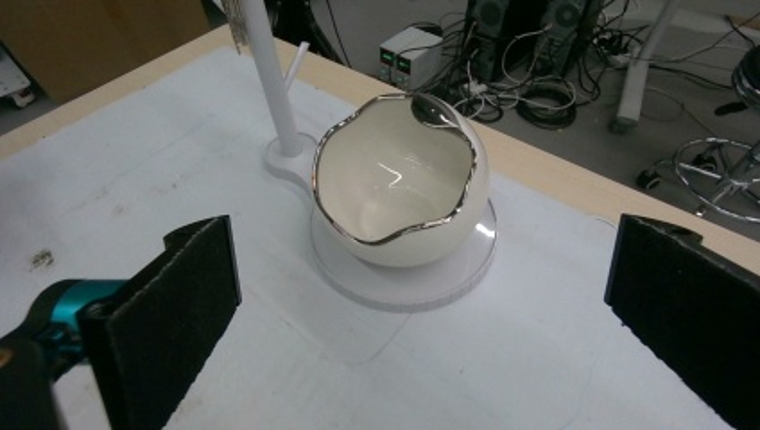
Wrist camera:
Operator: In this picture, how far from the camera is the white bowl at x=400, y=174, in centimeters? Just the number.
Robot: 34.7
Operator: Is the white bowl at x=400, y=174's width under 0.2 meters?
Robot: Yes.
